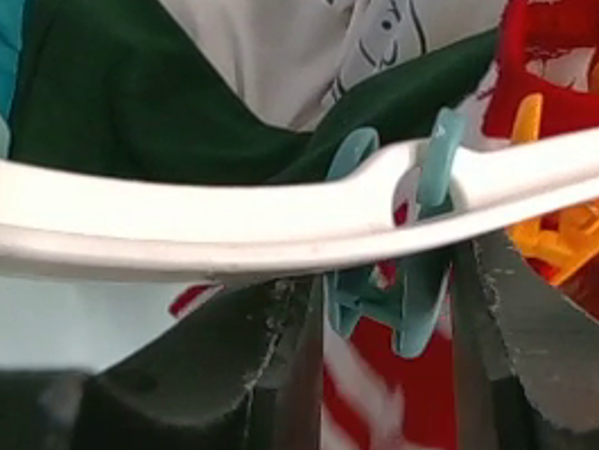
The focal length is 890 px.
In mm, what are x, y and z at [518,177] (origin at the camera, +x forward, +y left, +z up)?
(127, -32, 7)

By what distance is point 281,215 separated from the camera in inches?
4.31

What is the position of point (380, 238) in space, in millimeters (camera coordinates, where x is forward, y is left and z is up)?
(112, -10, -2)

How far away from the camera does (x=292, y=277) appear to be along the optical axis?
11.1 centimetres

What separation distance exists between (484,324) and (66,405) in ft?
0.202

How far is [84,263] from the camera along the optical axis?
0.096 meters

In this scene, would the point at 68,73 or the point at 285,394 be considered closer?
the point at 285,394

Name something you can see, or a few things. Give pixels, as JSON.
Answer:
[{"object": "teal clip", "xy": [407, 272]}]

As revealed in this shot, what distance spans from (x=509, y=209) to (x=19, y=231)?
6.4cm

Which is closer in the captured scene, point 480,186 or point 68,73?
point 480,186

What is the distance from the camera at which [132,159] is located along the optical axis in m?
0.455

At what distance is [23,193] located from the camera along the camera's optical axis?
96 millimetres

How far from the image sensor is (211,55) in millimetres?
484

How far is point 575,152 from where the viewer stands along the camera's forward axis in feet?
0.433

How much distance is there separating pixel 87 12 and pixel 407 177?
1.199 ft

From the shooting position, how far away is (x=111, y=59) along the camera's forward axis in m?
0.454

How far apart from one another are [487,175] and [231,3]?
0.391m
